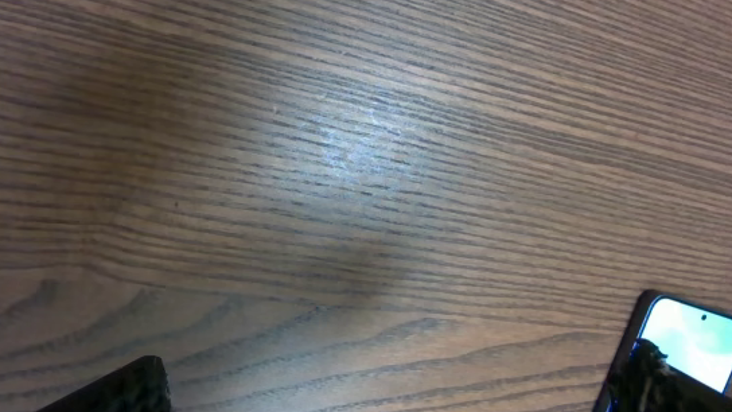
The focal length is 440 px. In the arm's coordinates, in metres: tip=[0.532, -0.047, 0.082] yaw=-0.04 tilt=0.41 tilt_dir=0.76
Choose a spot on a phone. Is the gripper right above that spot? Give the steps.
Phone: at (699, 334)
Where the gripper would land: (319, 275)
Offset right in the picture: about 0.200 m
Offset up in the picture: about -0.045 m
Picture right, in the arm's axes = (cos(yaw), sin(yaw)) = (cos(-0.04), sin(-0.04)) = (0.999, -0.040)
Picture up, in the arm's axes = (-sin(yaw), cos(yaw)) = (0.040, 0.999)
Move = offset right * picture right + offset up * picture up = 0.200 * (0.999, -0.040) + (-0.045) * (0.040, 0.999) = (0.198, -0.053) m
Target = tip + move = (0.532, -0.047) + (0.198, -0.053) = (0.730, -0.100) m
Length of the move = sqrt(0.198^2 + (-0.053)^2) = 0.205 m
Lined up (within 0.02 m)? 0.205 >= 0.02, so no
